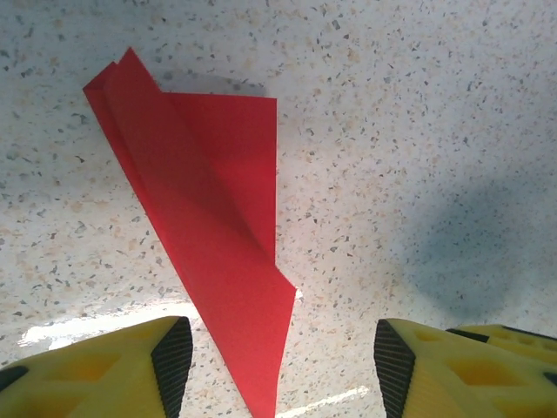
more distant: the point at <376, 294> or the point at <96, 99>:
the point at <376, 294>
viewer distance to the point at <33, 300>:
13.5 cm
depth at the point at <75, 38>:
12.3 cm
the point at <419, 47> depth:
18.4 cm
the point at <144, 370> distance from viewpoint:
6.7 cm
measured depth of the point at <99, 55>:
12.7 cm
